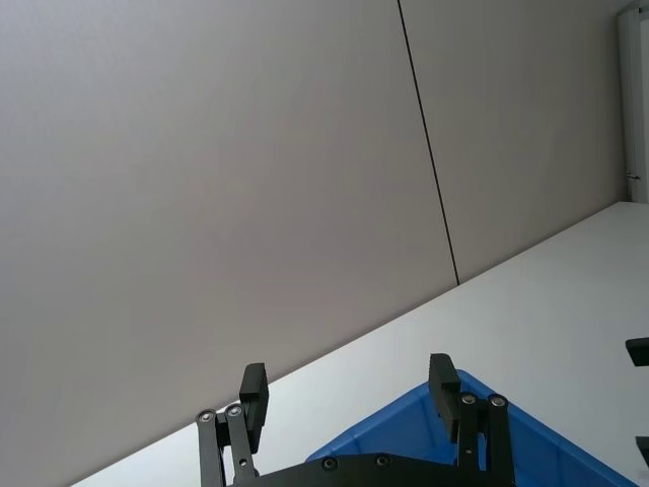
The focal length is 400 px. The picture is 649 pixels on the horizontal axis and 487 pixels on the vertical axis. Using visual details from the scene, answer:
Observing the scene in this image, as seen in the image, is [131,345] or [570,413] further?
[131,345]

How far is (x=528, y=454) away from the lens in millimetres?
323

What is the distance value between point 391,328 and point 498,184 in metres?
0.313

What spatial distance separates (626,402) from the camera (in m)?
0.382

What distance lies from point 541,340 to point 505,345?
4.2 cm

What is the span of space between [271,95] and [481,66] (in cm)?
35.0

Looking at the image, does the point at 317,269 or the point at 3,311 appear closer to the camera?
the point at 3,311

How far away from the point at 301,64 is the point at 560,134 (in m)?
0.499

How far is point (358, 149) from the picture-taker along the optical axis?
1.903 feet

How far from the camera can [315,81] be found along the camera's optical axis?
1.770 feet

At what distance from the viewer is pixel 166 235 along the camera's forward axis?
0.496 metres

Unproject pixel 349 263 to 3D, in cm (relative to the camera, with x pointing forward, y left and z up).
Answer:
(60.4, -3.5, -3.9)

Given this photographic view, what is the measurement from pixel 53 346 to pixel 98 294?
7.7cm

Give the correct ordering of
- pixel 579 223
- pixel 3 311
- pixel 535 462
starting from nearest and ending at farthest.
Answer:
pixel 535 462 < pixel 3 311 < pixel 579 223

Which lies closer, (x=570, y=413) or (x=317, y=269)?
(x=570, y=413)

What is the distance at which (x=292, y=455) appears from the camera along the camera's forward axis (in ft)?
1.438

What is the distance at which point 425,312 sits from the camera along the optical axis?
636mm

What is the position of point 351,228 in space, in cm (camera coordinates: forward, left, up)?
(59.6, -3.7, 1.3)

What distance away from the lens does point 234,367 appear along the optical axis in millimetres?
557

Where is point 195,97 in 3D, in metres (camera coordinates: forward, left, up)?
(0.484, 0.159, 0.170)

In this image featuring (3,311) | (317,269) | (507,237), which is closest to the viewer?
(3,311)

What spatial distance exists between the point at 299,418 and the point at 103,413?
247 millimetres

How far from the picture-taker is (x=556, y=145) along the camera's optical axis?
28.50 inches
